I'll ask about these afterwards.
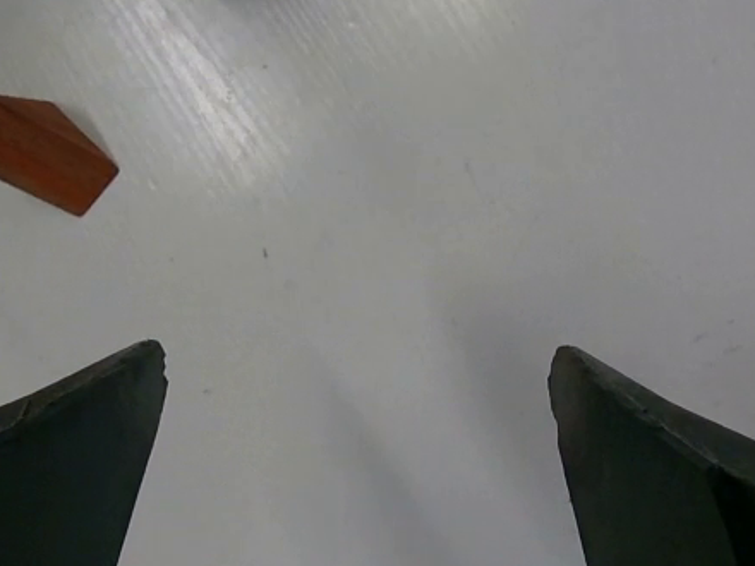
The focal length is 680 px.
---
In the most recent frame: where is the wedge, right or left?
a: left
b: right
a
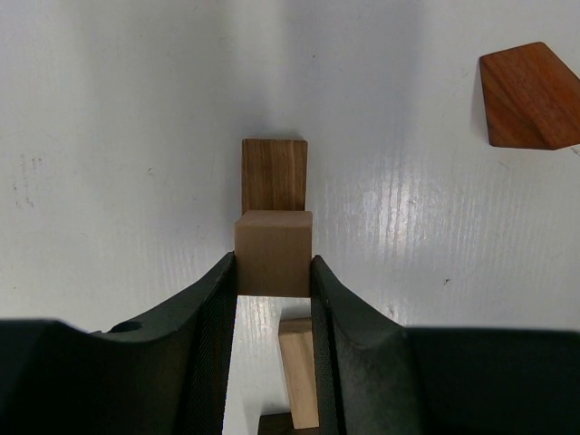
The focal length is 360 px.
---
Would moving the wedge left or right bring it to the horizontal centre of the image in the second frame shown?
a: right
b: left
b
